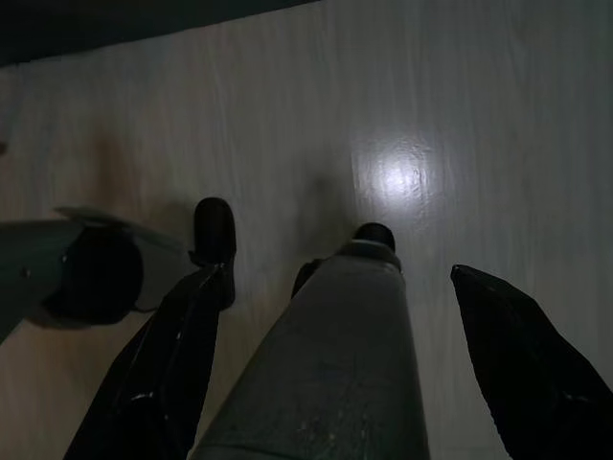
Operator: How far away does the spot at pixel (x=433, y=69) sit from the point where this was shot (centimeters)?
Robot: It's roughly 56.1 centimeters from the lens.
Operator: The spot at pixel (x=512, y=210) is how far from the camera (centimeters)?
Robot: The spot at pixel (x=512, y=210) sits about 56.7 centimeters away.
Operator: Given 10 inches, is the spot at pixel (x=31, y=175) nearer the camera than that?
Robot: no
